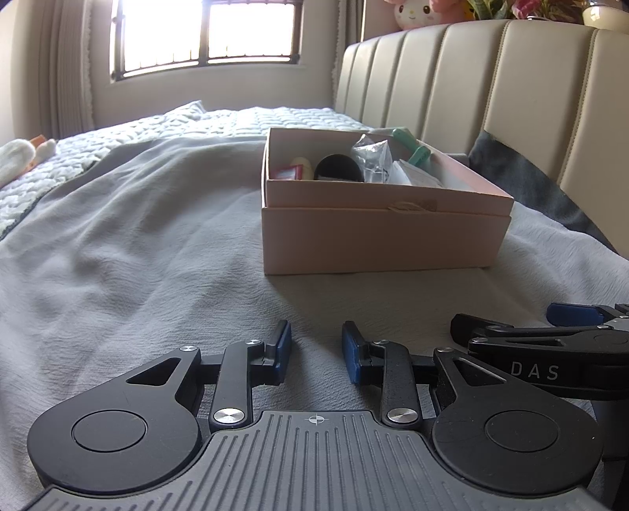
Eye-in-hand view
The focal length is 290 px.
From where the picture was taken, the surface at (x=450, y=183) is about 29 cm away.
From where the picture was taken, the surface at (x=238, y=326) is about 16 cm away.
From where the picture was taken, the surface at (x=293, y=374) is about 14 cm away.
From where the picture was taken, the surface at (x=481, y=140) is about 41 cm away.
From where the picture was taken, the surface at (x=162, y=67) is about 159 cm away.
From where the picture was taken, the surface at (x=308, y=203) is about 18 cm away.
